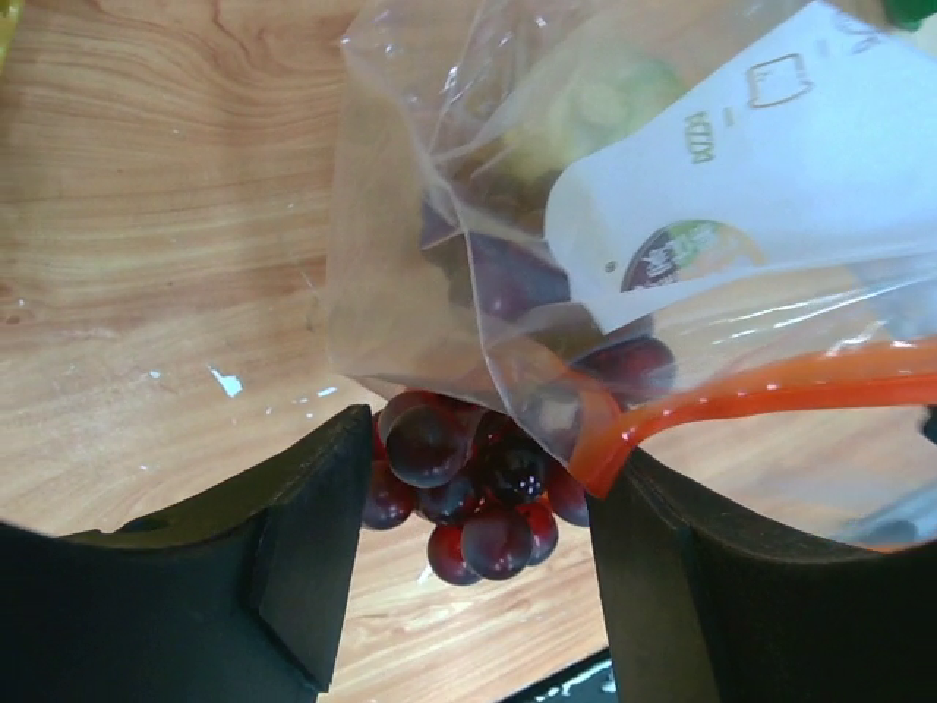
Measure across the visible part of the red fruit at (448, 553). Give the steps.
True span ≈ 1.8 cm
Opposite edges: (438, 526), (460, 585)
Apparent span = √((460 − 438)² + (585 − 526)²) = 63 px
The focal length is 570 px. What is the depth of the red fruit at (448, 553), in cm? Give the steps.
Depth = focal length × true span ÷ apparent span = 570 × 1.8 ÷ 63 = 16.3 cm
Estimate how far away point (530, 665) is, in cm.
34.0
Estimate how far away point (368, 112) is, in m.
0.243
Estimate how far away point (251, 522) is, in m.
0.076
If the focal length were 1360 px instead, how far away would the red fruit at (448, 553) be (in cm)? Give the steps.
Depth = focal length × true span ÷ apparent span = 1360 × 1.8 ÷ 63 = 38.9 cm
